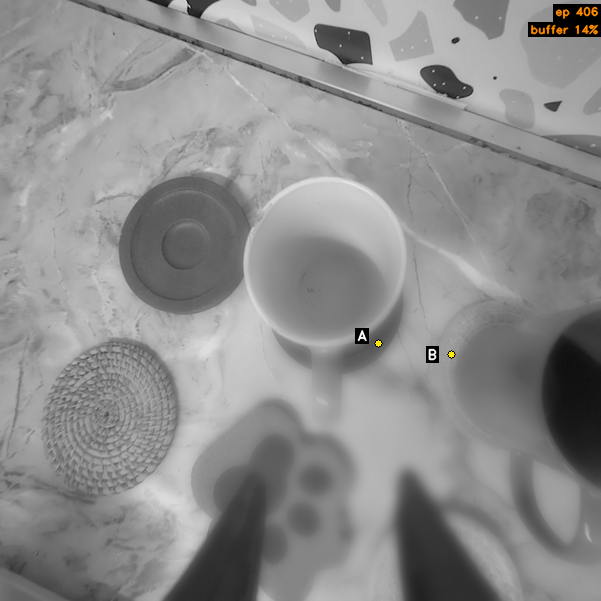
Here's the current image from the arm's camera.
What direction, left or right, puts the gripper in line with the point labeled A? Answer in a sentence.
To grasp the point labeled A, the jaws have to slide right.
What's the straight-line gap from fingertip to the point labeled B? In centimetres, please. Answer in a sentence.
Right now, the point labeled B is 19.0 cm from the gripper tips.
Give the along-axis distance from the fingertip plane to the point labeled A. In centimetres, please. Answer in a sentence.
Along where the gripper points, the separation between its tips and the point labeled A is 15.6 cm.
